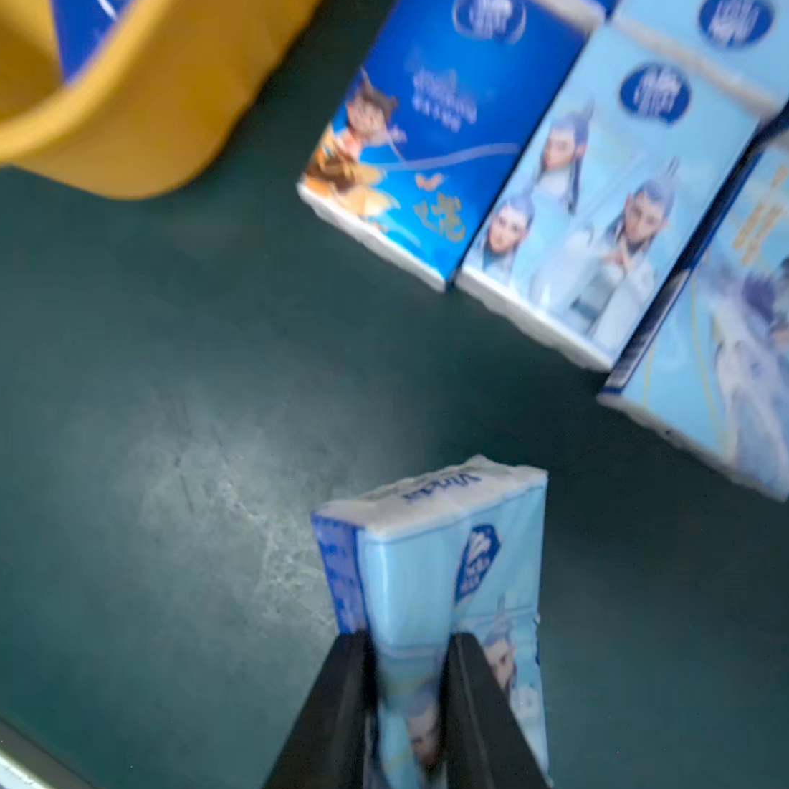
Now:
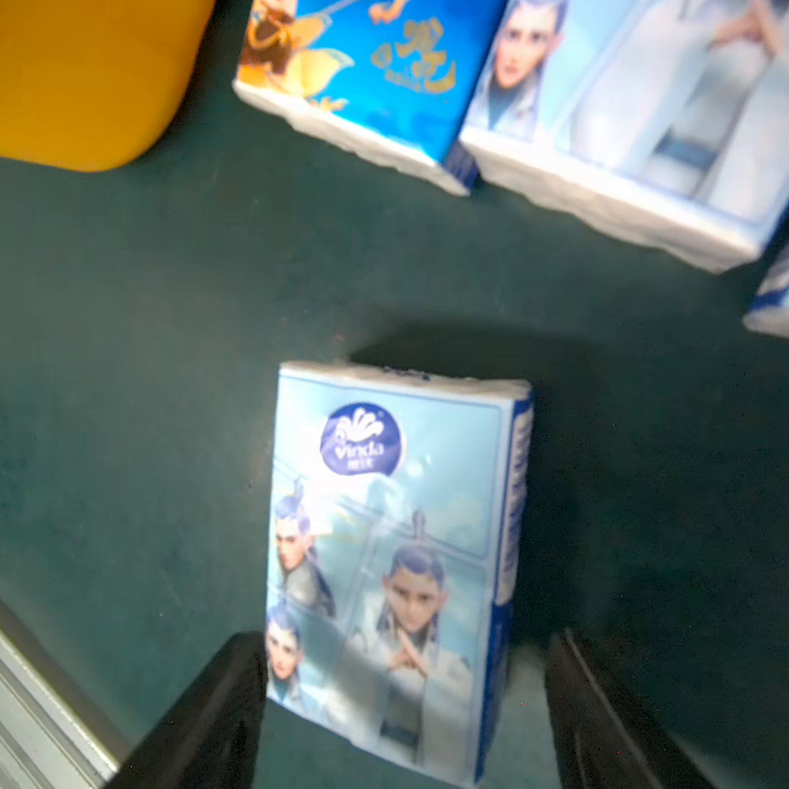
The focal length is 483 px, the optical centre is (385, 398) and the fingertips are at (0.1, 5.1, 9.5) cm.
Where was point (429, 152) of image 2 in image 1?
[442, 273]
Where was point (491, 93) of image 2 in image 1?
[485, 251]
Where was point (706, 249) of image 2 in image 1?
[585, 358]
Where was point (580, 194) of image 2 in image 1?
[525, 316]
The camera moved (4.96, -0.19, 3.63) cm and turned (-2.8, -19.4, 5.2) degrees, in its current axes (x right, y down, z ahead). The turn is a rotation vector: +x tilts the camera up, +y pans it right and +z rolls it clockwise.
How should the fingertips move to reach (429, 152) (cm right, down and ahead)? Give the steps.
In image 1: (442, 273)
Lens distortion: small
Corrected for the turn = (442, 273) rotated by (2.8, 19.4, -5.2) degrees = (609, 220)
Parallax in x = 609 − 429 = 180 px
Pixels from centre = 609 − 385 = 224 px
Depth = (focal length × move right − pixels from centre × move ahead) ÷ parallax = (483 × 4.96 − 224 × 3.63) ÷ 180 = (2395.68 − 813.12) ÷ 180 = 1582.56 ÷ 180 = 8.8 cm
Right of the camera ≈ 0.8 cm
Down from the camera ≈ -4.2 cm
Offset = (right, down, depth) − fingertips = (0.8, -4.2, 8.8) − (0.1, 5.1, 9.5) = (0.7, -9.3, -0.7) cm
Between the fingers? no
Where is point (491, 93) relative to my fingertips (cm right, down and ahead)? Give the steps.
In image 1: (485, 251)
Lens distortion: small
Corrected for the turn = (485, 251) rotated by (2.8, 19.4, -5.2) degrees = (662, 184)
Parallax in x = 662 − 491 = 171 px
Pixels from centre = 662 − 385 = 277 px
Depth = (focal length × move right − pixels from centre × move ahead) ÷ parallax = (483 × 4.96 − 277 × 3.63) ÷ 171 = (2395.68 − 1005.51) ÷ 171 = 1390.17 ÷ 171 = 8.1 cm
Right of the camera ≈ 1.8 cm
Down from the camera ≈ -4.8 cm
Offset = (right, down, depth) − fingertips = (1.8, -4.8, 8.1) − (0.1, 5.1, 9.5) = (1.7, -9.9, -1.4) cm
Between the fingers? no
